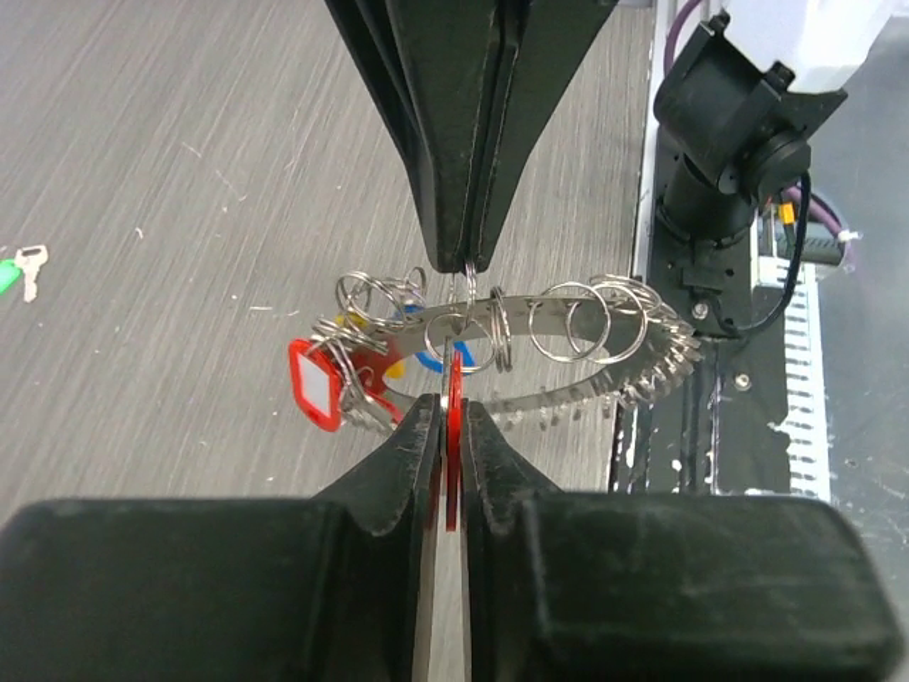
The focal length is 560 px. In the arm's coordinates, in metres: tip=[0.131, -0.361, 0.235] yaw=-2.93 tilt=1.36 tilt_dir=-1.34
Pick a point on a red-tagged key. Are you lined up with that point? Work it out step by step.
Red-tagged key: pixel (452, 448)
Where the gripper would land if lowered straight down: (479, 532)
Offset right in the picture ≈ 0.003 m
Offset up in the picture ≈ -0.018 m (measured in the arm's xy plane; from this camera angle, the point appears above the landing spot)
Picture right, in the arm's axes = (cos(yaw), sin(yaw)) = (cos(-2.93), sin(-2.93)) = (-0.978, -0.210)
Picture up, in the arm's axes = (-sin(yaw), cos(yaw)) = (0.210, -0.978)
Move = offset right × picture right + offset up × picture up = 0.003 × (-0.978, -0.210) + (-0.018) × (0.210, -0.978) = (-0.007, 0.017) m
Goal = tip + move = (0.131, -0.361) + (-0.007, 0.017) = (0.124, -0.344) m
Length of the move = √((-0.007)² + 0.017²) = 0.018 m
Lined up (within 0.02 m)? 0.018 < 0.02, so yes
